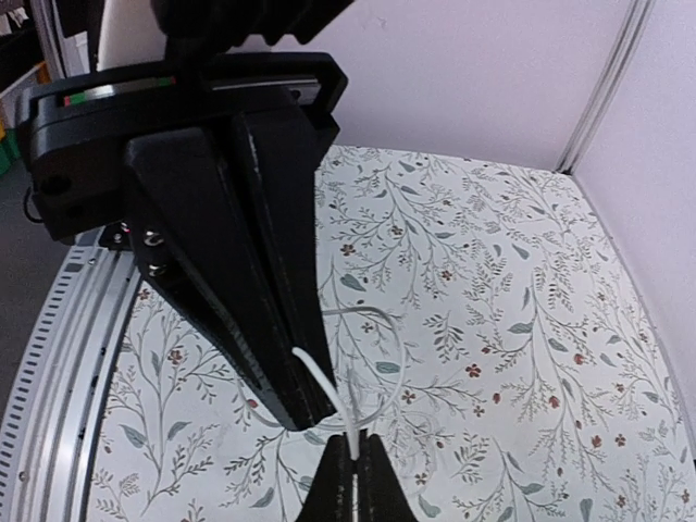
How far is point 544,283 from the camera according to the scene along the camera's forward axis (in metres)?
0.457

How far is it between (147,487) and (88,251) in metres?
0.312

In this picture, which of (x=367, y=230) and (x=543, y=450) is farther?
(x=367, y=230)

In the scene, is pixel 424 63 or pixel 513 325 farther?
pixel 424 63

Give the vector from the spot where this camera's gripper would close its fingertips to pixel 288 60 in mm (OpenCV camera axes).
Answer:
(-20, -113, 9)

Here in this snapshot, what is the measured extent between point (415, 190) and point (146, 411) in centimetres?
46.0

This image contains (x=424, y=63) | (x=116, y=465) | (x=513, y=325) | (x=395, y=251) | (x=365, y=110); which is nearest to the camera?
(x=116, y=465)

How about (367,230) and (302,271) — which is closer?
(302,271)

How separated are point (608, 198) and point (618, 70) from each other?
9.71 inches

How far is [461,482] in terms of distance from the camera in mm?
292

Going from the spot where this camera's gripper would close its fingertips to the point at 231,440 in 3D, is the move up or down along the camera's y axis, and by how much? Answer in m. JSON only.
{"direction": "down", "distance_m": 0.114}

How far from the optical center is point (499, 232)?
0.511 m

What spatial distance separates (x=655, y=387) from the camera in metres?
0.361

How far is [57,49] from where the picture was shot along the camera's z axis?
44.4 centimetres

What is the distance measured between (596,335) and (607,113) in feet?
1.439

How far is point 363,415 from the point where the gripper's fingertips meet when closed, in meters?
0.255

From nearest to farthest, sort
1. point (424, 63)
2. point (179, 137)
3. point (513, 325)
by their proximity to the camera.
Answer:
point (179, 137), point (513, 325), point (424, 63)

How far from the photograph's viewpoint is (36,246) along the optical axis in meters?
0.403

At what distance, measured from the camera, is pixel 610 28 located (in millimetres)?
460

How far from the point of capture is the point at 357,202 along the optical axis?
51.7 centimetres

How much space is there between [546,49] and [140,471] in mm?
814

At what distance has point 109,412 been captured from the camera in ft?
0.960

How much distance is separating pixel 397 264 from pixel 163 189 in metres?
0.393

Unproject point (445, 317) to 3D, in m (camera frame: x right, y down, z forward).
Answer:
(0.109, 0.067, 0.410)

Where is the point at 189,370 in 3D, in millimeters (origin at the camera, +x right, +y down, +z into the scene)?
(-160, 112, 336)

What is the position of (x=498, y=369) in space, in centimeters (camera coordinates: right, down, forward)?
(16.3, 12.1, 37.2)

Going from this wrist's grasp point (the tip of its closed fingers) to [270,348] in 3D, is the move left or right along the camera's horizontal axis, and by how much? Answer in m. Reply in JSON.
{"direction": "left", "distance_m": 0.020}
